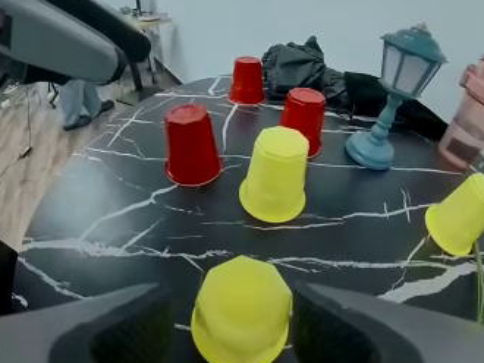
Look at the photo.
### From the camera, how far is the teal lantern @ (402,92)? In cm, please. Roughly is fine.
21 cm

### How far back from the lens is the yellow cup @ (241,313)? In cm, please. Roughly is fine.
10 cm

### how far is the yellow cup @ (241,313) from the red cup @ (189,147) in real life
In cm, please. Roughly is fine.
17 cm

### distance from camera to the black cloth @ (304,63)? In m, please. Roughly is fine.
0.41 m

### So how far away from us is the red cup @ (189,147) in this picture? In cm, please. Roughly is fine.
23 cm

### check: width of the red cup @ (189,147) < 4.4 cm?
no

